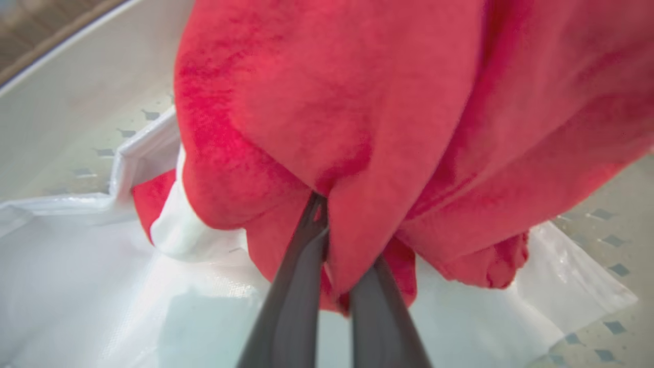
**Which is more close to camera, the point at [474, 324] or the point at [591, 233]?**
the point at [591, 233]

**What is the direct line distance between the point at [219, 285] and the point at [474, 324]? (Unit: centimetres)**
15.0 centimeters

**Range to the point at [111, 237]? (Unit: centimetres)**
11.8 centimeters

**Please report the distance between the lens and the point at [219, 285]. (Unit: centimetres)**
14.8 centimeters

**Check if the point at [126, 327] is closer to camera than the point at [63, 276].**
no

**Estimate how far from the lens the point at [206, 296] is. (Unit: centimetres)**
14.6 centimeters

